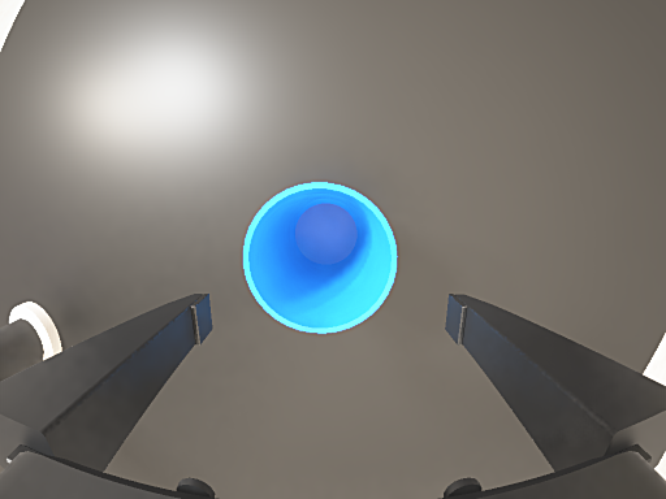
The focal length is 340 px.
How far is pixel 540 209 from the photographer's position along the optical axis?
27.9cm

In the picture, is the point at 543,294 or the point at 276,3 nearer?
the point at 276,3

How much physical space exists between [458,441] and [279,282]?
28.5cm

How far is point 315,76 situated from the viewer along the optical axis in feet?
0.862

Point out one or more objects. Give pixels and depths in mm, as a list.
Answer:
- cup (320, 257): 286 mm

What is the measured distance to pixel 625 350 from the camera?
0.306m

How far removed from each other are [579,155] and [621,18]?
207mm

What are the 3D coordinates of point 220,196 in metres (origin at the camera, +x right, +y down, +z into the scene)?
(-0.097, -0.045, 0.282)

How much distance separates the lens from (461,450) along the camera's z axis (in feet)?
1.078

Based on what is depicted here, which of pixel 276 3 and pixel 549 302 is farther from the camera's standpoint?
pixel 549 302

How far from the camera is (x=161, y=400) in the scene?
322mm

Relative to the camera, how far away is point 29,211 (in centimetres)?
28.6

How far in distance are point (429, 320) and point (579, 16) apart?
0.367 meters

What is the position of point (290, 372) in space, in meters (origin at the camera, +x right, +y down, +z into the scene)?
(-0.040, 0.117, 0.310)

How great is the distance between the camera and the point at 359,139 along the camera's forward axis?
0.272 meters

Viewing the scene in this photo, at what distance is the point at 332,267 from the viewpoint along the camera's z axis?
0.280m

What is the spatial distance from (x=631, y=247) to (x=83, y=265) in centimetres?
60.0
